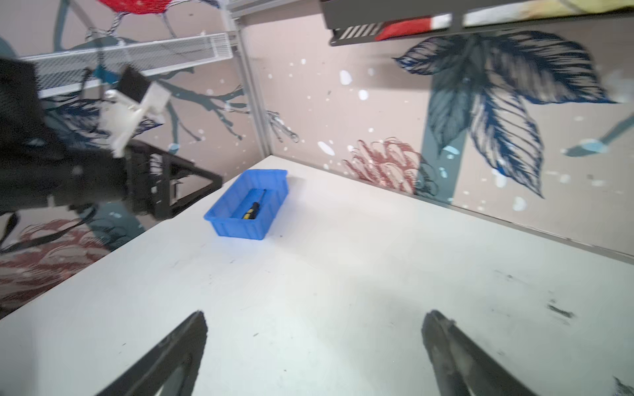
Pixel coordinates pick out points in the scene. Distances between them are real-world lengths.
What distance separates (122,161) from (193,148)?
465mm

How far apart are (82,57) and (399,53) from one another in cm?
63.0

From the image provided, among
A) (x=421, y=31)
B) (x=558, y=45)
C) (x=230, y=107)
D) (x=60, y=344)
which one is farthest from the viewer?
(x=230, y=107)

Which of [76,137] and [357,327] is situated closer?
[357,327]

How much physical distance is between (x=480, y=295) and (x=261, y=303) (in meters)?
0.347

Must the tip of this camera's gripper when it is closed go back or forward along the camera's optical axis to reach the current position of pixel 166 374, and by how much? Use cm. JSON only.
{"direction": "back", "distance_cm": 2.4}

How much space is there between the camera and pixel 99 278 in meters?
0.466

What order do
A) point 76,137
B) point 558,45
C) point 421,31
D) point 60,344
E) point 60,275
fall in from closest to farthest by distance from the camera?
point 421,31 → point 558,45 → point 60,344 → point 76,137 → point 60,275

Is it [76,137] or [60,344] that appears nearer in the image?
[60,344]

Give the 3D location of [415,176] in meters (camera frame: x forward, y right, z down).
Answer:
(0.558, 0.249, -0.042)

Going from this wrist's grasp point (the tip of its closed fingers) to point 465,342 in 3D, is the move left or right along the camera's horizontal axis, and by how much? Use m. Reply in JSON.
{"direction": "right", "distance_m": 0.051}

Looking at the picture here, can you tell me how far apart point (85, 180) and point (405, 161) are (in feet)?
1.864

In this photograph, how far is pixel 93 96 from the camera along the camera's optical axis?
1.582ft

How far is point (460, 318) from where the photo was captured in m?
0.318

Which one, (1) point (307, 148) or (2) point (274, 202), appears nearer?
(2) point (274, 202)

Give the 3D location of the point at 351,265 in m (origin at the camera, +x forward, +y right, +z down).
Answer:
(0.412, 0.065, 0.123)

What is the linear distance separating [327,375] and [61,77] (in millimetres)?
667

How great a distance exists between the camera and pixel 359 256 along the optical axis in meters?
0.423

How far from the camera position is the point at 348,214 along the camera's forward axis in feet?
1.704

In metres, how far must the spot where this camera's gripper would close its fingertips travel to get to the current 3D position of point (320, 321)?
0.279

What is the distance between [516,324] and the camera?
30.3 centimetres

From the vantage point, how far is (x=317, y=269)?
0.415m

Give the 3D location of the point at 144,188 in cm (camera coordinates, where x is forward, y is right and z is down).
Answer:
(24.2, -18.7, -0.6)

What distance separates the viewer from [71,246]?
20.44 inches

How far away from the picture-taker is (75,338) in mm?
371

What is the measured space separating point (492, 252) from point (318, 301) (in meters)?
0.317

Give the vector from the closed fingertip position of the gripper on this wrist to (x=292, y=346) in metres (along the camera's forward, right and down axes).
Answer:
(0.224, -0.034, 0.154)
